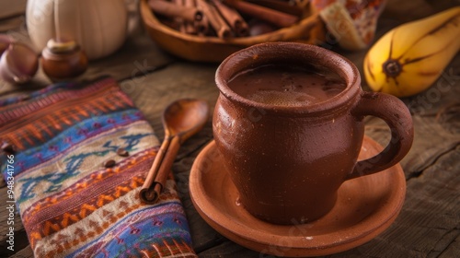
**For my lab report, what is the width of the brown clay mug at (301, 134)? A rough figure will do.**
Around 12 centimetres

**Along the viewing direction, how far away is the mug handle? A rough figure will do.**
Around 47 centimetres

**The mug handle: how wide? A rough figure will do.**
Around 4 centimetres

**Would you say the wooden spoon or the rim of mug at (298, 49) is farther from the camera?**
The wooden spoon

